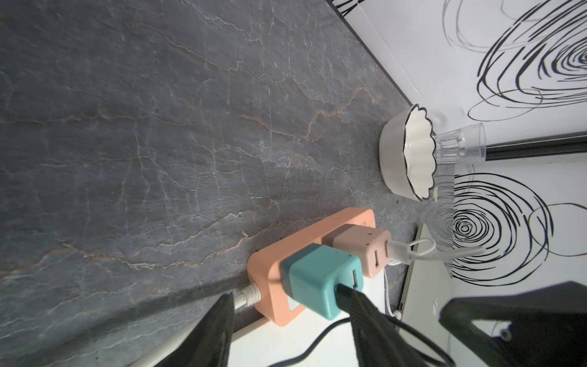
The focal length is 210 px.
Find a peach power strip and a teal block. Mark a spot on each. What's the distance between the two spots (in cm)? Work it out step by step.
Peach power strip: pixel (266, 260), depth: about 15.7 cm
Teal block: pixel (329, 266), depth: about 13.4 cm
Offset in the image plane: about 4.4 cm
Depth offset = 15.7 - 13.4 = 2.3 cm
Distance = sqrt(offset in the image plane^2 + depth offset^2) = sqrt(4.4^2 + 2.3^2) = 5.0 cm
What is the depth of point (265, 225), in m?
0.18
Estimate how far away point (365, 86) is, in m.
0.30
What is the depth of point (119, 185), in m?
0.12
